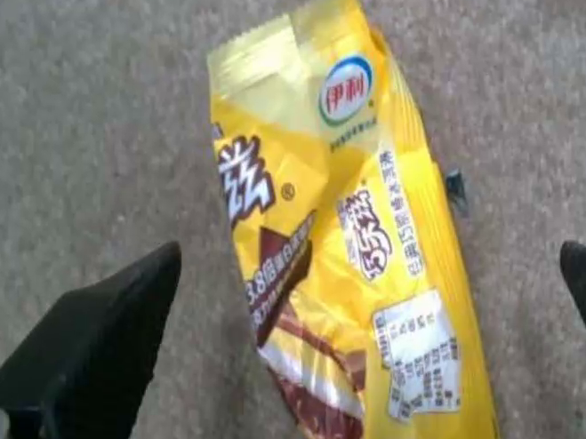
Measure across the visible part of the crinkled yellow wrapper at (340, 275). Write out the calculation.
Physical span ≈ 7.2 cm
Opposite edges: (245, 294), (460, 253)
Span in pixels = √((460 - 245)² + (294 - 253)²) = 219 px
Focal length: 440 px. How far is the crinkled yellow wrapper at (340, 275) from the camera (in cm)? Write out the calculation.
Distance from the camera = focal length · physical span / span in pixels = 440 · 7.2 / 219 = 14.5 cm
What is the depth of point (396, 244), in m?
0.14
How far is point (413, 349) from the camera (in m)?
0.14
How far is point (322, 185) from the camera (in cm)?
14.1
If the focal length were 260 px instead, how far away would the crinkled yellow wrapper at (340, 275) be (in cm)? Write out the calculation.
Distance from the camera = focal length · physical span / span in pixels = 260 · 7.2 / 219 = 8.5 cm
